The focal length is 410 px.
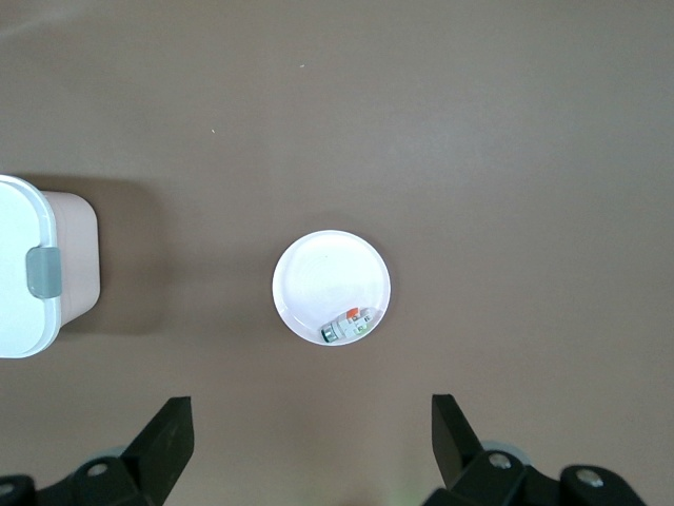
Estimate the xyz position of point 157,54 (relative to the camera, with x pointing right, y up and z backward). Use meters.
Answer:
(-0.276, 0.304, -0.613)

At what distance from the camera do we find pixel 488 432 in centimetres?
67.7

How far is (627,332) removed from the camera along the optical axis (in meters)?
0.64

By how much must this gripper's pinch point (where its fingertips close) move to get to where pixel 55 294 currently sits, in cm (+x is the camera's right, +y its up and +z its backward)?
(-35.5, 0.8, -35.6)

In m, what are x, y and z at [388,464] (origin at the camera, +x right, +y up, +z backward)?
(0.083, -0.359, -0.694)

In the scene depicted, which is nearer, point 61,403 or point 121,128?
point 121,128

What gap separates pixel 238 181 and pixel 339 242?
0.605 ft

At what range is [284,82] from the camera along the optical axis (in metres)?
0.61

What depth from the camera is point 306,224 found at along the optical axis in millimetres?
640

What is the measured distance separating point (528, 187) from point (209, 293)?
0.53 metres

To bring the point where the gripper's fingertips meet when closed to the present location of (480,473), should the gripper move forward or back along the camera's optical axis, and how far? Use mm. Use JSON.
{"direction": "back", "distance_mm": 64}

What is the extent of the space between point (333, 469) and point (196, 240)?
1.486 ft

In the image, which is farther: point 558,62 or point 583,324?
point 583,324

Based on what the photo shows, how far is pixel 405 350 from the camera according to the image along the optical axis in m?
0.66

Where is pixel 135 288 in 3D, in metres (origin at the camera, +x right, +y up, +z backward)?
(-0.337, -0.055, -0.669)

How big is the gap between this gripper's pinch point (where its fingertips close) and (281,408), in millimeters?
568

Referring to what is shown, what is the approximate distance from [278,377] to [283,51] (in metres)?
0.52

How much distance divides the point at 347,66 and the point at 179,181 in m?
0.31

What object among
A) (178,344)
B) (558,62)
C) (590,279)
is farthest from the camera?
(178,344)

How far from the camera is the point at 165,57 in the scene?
613mm

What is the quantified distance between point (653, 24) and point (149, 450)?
0.78 m

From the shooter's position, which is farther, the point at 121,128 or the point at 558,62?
the point at 121,128

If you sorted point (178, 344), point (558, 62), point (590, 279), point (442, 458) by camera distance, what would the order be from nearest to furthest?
point (442, 458)
point (558, 62)
point (590, 279)
point (178, 344)

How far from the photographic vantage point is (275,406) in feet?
2.26

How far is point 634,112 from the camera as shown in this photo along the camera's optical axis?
0.59m

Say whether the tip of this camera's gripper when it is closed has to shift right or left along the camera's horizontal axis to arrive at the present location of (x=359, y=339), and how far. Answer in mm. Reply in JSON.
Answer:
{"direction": "right", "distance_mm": 44}

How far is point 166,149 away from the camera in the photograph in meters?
0.63
